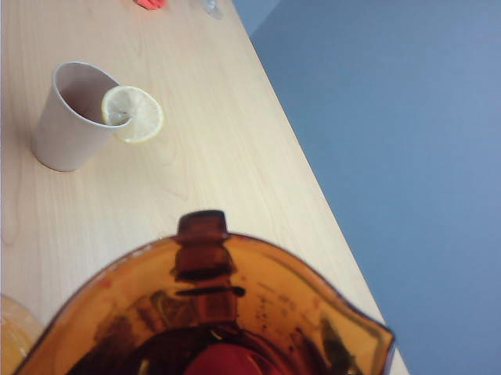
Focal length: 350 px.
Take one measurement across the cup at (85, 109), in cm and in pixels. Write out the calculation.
Real size ≈ 10.7 cm
Endpoints: (66, 170), (99, 69)
Size in pixels = √((99 - 66)² + (170 - 69)²) = 106 px
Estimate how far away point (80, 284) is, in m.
0.32
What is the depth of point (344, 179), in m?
1.61
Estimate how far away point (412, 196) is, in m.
1.37
